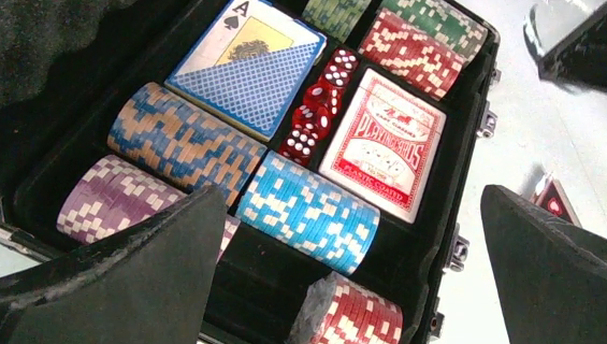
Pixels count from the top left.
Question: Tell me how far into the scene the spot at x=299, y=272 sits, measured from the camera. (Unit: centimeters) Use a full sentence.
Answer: The z-distance from the camera to the spot at x=299, y=272 is 24.7 centimeters.

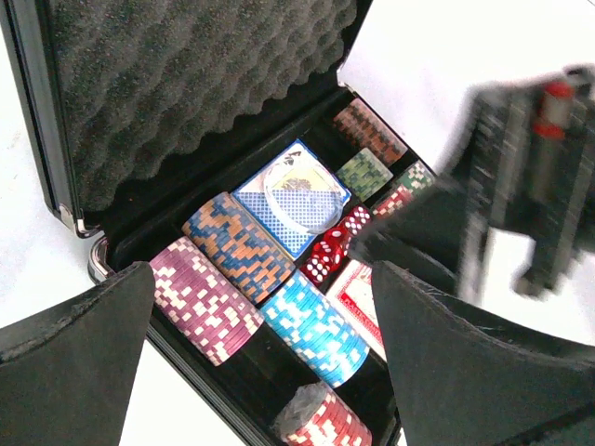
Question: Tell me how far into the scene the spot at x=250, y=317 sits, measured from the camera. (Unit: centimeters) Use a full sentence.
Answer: The z-distance from the camera to the spot at x=250, y=317 is 22.0 centimeters.

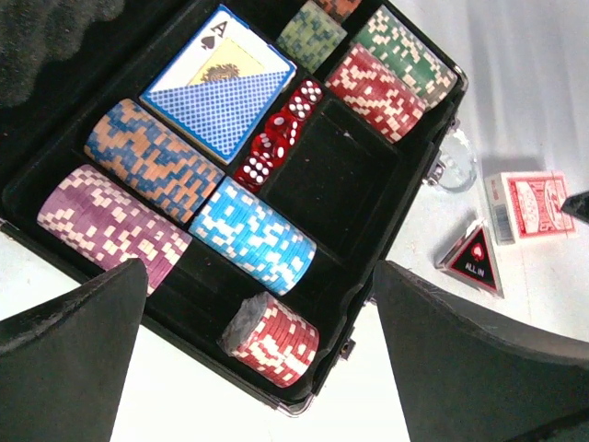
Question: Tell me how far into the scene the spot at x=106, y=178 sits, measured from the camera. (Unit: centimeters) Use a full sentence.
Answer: The z-distance from the camera to the spot at x=106, y=178 is 20.0 centimeters.

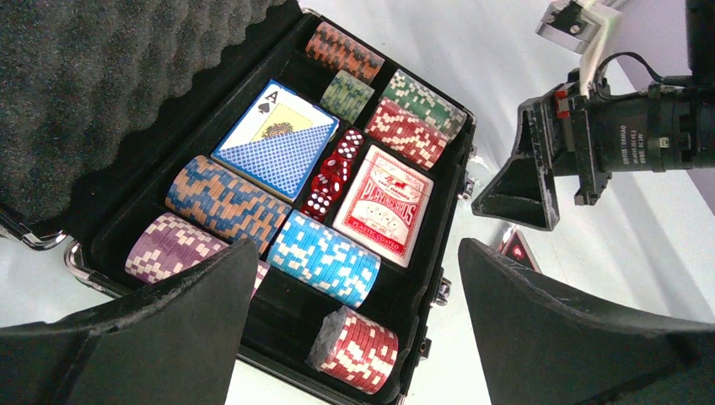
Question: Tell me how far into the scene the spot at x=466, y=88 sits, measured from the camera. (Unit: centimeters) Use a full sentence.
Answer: The z-distance from the camera to the spot at x=466, y=88 is 46.1 centimeters.

